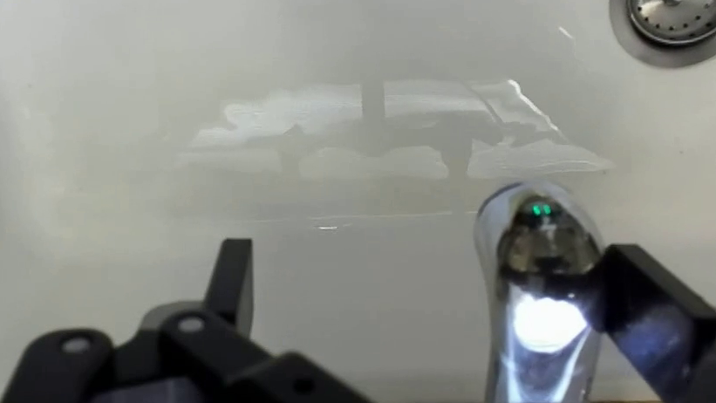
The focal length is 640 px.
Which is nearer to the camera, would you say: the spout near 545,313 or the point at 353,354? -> the spout near 545,313
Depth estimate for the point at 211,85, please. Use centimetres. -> 51.3 centimetres
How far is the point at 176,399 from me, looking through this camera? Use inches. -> 4.4 inches
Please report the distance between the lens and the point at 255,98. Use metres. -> 0.519 metres
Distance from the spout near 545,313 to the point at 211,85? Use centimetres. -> 40.7 centimetres
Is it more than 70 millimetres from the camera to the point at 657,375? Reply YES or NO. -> YES
